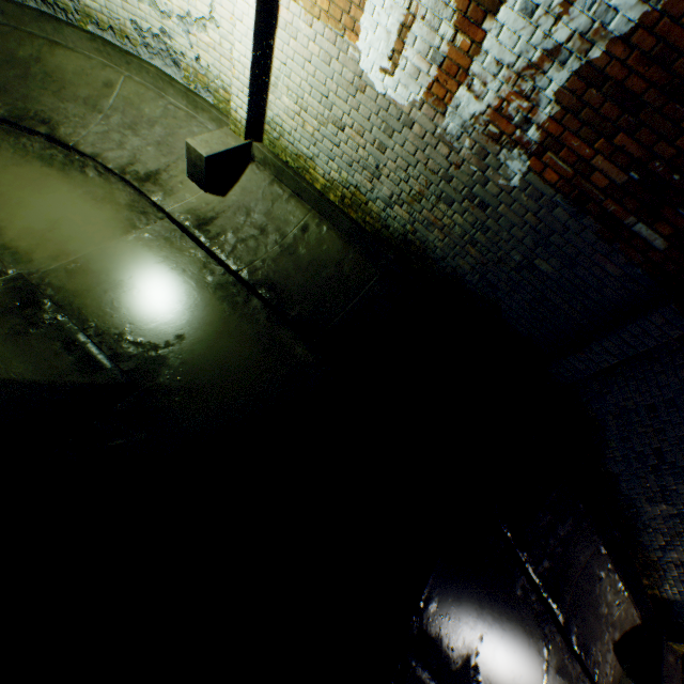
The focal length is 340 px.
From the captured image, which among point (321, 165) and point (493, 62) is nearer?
point (493, 62)

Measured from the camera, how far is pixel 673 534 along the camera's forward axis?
14.7ft

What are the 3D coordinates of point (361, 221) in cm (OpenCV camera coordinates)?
(26, -157, 448)

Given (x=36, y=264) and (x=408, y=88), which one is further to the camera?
(x=36, y=264)

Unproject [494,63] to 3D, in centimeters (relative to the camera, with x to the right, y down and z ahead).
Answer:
(122, -223, 274)

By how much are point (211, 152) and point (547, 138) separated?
3678 mm

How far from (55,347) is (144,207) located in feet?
7.15

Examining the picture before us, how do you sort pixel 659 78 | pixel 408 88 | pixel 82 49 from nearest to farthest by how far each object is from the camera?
1. pixel 659 78
2. pixel 408 88
3. pixel 82 49

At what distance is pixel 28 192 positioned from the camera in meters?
3.96

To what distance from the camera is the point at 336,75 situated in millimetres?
3557

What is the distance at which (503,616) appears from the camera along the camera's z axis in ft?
13.2

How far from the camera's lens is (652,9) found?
2061 millimetres

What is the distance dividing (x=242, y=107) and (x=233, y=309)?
2.53 meters

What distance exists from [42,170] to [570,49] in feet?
18.2

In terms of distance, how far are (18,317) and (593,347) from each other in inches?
218

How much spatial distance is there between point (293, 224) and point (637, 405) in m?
4.60

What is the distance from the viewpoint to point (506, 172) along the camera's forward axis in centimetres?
317

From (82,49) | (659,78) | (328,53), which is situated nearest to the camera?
(659,78)

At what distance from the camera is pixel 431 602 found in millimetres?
3311

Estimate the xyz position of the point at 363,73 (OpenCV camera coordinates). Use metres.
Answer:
(0.22, -2.66, 3.38)

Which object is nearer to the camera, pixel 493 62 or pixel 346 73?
pixel 493 62

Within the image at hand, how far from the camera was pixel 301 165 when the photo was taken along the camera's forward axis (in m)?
4.50

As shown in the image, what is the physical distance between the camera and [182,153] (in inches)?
186
